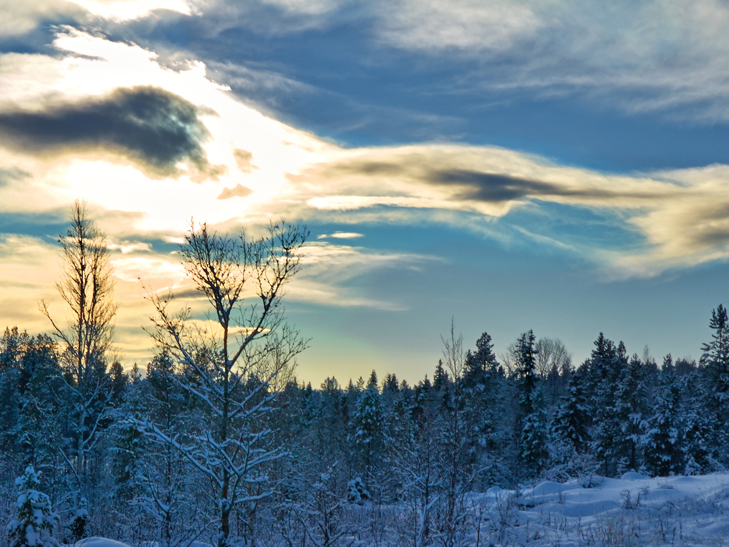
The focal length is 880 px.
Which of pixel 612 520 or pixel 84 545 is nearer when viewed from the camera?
pixel 84 545

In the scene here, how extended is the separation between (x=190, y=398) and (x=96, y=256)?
7865 millimetres

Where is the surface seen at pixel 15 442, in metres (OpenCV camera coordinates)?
(-20.58, 9.85, 48.78)

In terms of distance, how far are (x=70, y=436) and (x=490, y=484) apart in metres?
23.2

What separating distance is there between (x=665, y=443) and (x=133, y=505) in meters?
33.0

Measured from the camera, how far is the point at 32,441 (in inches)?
1780

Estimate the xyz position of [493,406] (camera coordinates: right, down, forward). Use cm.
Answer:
(940, 1014, 6740)

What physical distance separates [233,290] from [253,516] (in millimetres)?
5367

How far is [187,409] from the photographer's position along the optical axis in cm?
2476

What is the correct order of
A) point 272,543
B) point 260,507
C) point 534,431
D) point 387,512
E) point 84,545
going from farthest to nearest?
point 534,431 → point 260,507 → point 387,512 → point 272,543 → point 84,545

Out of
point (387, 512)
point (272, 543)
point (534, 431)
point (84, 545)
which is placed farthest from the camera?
point (534, 431)

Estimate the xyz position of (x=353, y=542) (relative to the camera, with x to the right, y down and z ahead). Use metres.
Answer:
(-0.21, 4.85, 15.51)

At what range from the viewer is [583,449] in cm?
5579

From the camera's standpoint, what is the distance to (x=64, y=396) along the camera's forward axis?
4663 cm

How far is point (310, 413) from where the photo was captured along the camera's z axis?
68103 millimetres

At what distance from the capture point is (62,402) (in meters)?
46.1

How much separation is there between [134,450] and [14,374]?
111ft

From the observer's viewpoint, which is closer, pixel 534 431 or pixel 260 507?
pixel 260 507

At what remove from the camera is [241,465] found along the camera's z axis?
19586mm

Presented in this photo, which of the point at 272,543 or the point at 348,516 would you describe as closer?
the point at 272,543

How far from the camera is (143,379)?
42403 millimetres

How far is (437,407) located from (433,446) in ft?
11.4

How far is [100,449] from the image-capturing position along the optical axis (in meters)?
42.1
